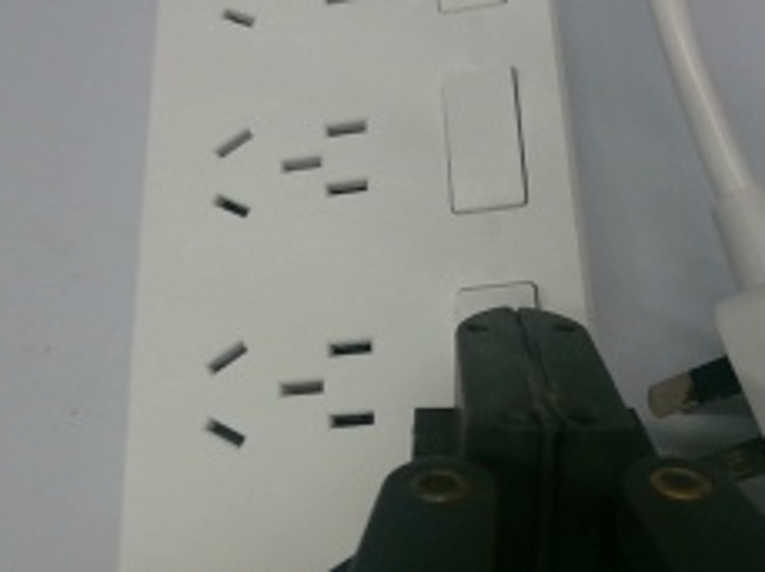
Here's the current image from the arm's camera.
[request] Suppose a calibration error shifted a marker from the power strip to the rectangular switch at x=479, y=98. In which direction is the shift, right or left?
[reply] Right.
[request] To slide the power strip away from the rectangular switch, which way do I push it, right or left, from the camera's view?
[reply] Left.
